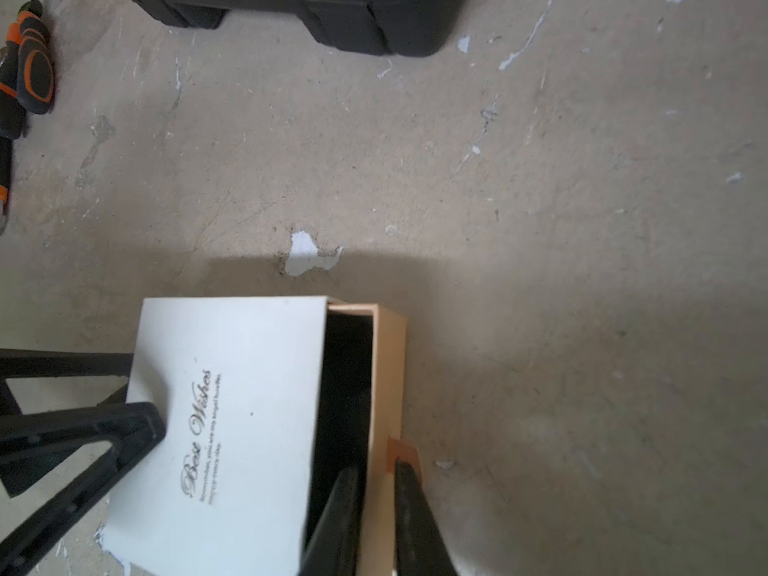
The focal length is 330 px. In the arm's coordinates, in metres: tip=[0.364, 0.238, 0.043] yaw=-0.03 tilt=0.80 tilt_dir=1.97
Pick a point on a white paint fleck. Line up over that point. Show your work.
White paint fleck: at (304, 258)
Spot straight below the gripper: (376, 486)
Offset right in the picture ~ -0.048 m
Offset up in the picture ~ 0.080 m
Picture right, in the arm's axes = (cos(yaw), sin(yaw)) = (cos(-0.03), sin(-0.03)) = (1.000, -0.030)
Picture up, in the arm's axes = (-sin(yaw), cos(yaw)) = (0.030, 1.000)
Move = offset right * picture right + offset up * picture up = -0.048 * (1.000, -0.030) + 0.080 * (0.030, 1.000) = (-0.046, 0.081) m
New position = tip + move = (0.364, 0.238) + (-0.046, 0.081) = (0.318, 0.319) m
Length of the move = sqrt((-0.046)**2 + 0.081**2) = 0.093 m
Lined up before moving (within 0.02 m)? 0.093 >= 0.02, so no
